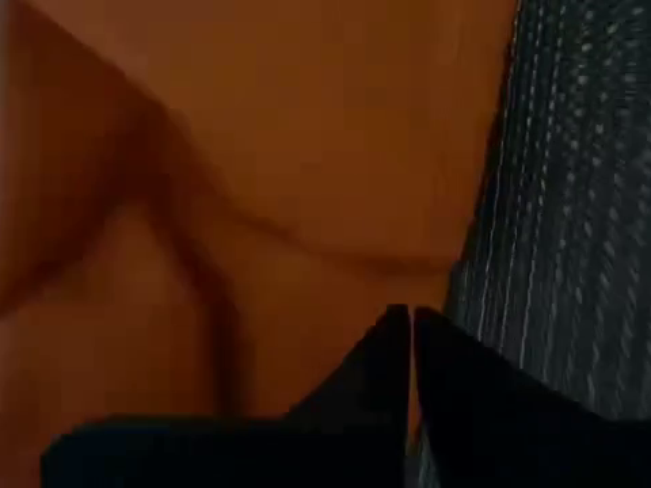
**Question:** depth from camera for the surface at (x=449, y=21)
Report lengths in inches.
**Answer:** 6.2 inches

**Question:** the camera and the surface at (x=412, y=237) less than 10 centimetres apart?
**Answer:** No

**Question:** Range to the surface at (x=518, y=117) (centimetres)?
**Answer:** 14.6 centimetres

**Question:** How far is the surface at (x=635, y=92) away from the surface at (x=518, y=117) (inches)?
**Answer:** 1.4 inches

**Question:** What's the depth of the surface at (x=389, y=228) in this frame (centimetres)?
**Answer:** 16.3 centimetres

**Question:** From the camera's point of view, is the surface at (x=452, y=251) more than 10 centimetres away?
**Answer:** Yes

